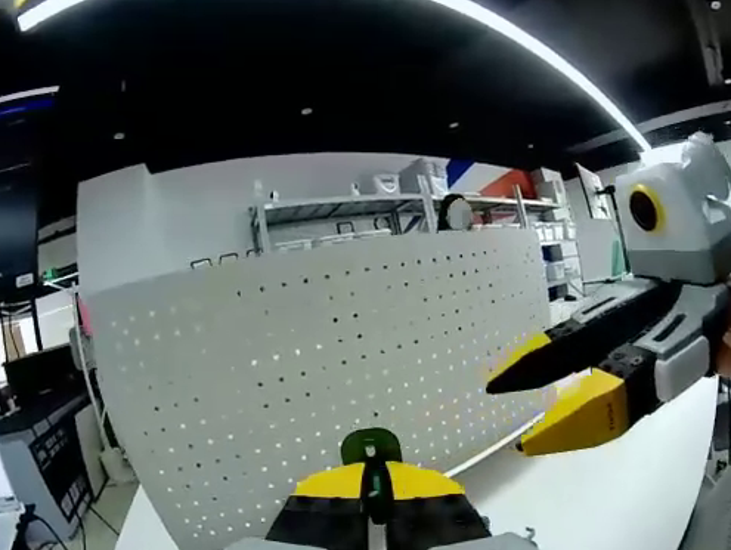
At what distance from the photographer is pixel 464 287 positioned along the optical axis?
1.452 feet

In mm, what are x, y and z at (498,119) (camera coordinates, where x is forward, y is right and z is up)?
(3144, 1535, 1893)

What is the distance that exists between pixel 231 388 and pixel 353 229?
2933 mm

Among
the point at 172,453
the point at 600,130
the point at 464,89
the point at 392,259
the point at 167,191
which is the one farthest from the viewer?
the point at 600,130

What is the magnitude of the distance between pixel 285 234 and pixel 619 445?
112.73 inches

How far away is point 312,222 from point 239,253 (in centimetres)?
75.6

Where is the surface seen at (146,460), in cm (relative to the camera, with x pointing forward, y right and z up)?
(24.9, -25.9, -20.4)

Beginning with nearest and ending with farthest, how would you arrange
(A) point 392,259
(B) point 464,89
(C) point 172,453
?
1. (C) point 172,453
2. (A) point 392,259
3. (B) point 464,89

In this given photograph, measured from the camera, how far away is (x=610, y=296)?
16.0cm

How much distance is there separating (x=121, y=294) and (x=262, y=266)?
169 millimetres

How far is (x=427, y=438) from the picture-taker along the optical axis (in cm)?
39.4

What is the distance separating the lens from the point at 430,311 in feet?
1.360

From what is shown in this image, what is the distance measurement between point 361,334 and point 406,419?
5.29 inches

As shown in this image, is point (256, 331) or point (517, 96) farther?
point (517, 96)

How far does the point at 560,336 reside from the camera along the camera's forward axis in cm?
16.2

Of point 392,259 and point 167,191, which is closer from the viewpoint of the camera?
point 392,259

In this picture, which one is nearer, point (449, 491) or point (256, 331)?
point (449, 491)

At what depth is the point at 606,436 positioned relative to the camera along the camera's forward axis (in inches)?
2.92

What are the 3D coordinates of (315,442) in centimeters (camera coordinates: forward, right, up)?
(33.3, -6.2, -19.9)

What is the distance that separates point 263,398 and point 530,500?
0.370 m

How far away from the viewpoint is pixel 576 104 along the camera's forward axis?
284.9 cm

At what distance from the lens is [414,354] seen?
0.397 meters

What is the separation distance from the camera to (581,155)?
4261 mm
